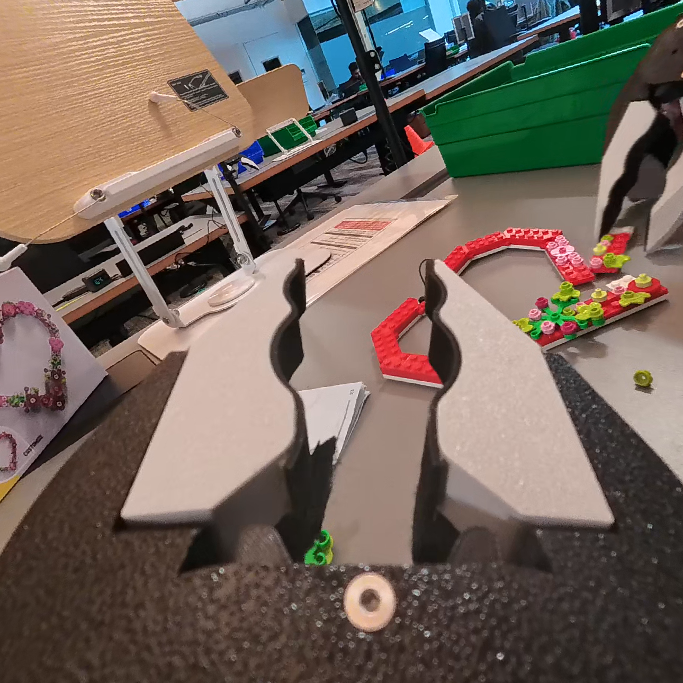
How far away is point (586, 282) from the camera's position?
273 mm

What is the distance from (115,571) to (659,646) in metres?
0.07

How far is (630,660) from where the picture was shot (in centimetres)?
4.7

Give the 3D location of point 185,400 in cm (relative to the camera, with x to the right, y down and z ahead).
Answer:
(-2.9, 1.0, 8.4)

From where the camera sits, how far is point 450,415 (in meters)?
0.08

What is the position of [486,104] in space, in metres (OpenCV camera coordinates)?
(0.168, -0.278, 0.461)

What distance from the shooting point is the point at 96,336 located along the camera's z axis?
5.357 ft

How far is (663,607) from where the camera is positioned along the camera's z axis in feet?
0.18

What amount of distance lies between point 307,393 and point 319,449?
0.06 meters

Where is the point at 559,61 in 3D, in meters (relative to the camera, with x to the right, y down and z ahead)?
(0.306, -0.398, 0.549)

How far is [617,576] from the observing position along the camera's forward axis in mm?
57

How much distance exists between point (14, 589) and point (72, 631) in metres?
0.01

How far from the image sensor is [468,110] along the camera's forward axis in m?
0.48

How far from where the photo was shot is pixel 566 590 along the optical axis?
53 mm

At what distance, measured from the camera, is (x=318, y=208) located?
402.2cm
